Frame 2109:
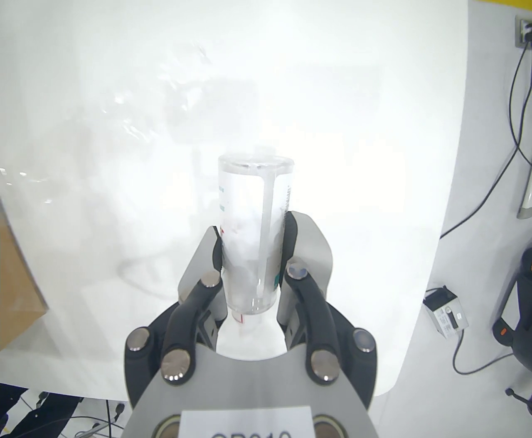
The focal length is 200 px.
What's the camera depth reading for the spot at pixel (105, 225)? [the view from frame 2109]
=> 7 in or so.
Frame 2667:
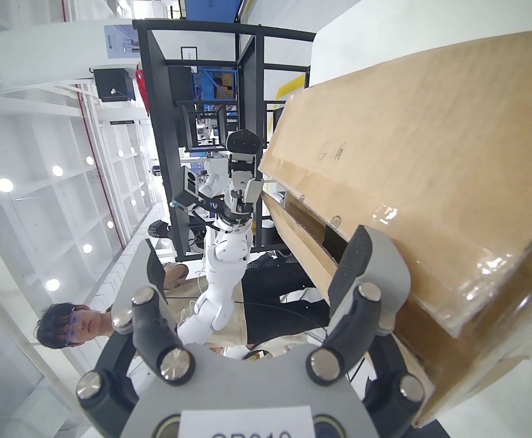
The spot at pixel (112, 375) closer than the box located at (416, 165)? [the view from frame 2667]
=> Yes.
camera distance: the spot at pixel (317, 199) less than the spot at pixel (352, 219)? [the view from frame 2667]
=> No.
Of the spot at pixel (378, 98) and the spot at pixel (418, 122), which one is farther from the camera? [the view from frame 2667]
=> Farther: the spot at pixel (378, 98)
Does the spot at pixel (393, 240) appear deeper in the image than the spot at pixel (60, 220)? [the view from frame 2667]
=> No.
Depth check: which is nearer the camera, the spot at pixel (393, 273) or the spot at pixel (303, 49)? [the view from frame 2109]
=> Closer: the spot at pixel (303, 49)
